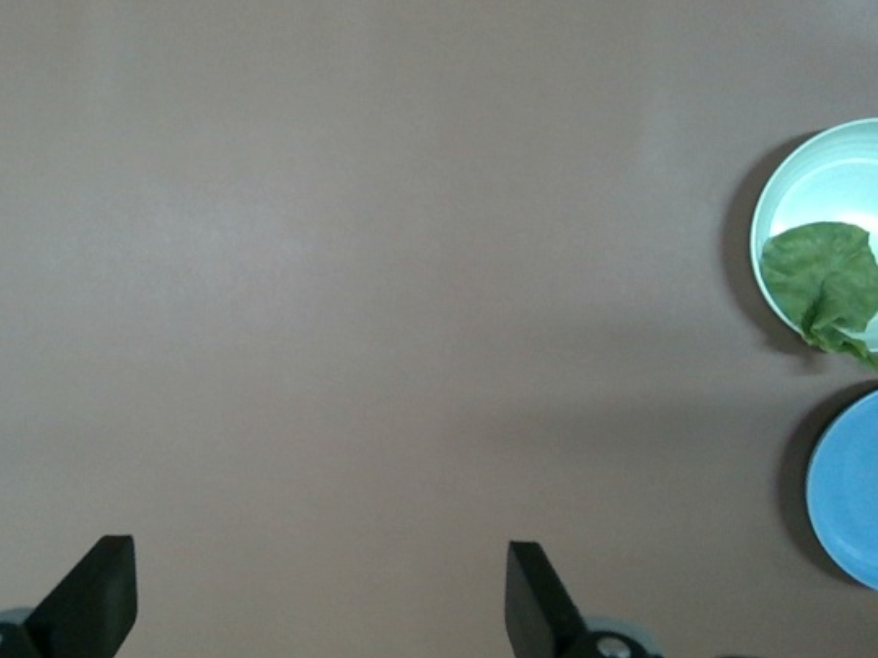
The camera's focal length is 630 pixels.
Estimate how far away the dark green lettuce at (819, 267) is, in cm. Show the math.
Physical span ≈ 11.2 cm
Endpoints: (819, 223), (819, 347)
Span in the image = 347 − 223 = 124 px
Distance = focal length × physical span / span in the image = 630 × 11.2 / 124 = 56.9 cm
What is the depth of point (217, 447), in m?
0.617
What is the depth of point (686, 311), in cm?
57.4
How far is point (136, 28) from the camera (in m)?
0.595
